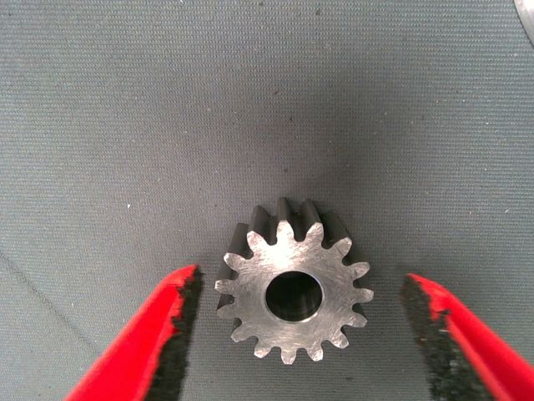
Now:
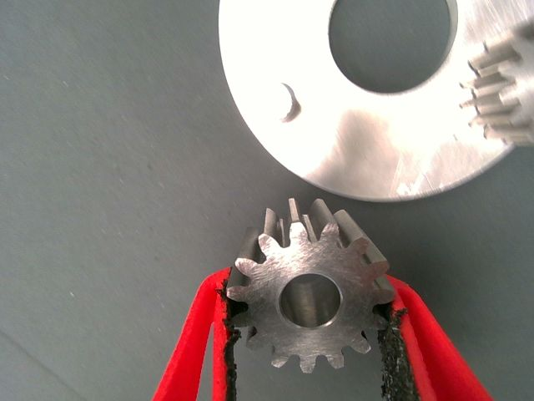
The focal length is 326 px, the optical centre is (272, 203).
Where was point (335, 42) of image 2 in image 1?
out of view
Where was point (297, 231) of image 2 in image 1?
moved
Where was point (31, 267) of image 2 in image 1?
[64, 156]
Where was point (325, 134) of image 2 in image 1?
out of view
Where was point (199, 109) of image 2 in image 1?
out of view
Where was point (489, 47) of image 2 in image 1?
out of view
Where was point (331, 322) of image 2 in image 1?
moved
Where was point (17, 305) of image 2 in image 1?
[30, 215]
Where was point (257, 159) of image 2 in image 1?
[496, 42]
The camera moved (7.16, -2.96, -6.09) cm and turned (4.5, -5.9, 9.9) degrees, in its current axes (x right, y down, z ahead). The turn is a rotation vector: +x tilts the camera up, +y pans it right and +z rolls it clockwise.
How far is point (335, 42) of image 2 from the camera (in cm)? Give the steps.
In image 1: out of view, so can't triangulate
Depth by eye ~ 13.6 cm
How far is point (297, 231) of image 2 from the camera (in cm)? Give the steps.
In image 1: it moved, so can't triangulate
Depth by eye ~ 7.4 cm
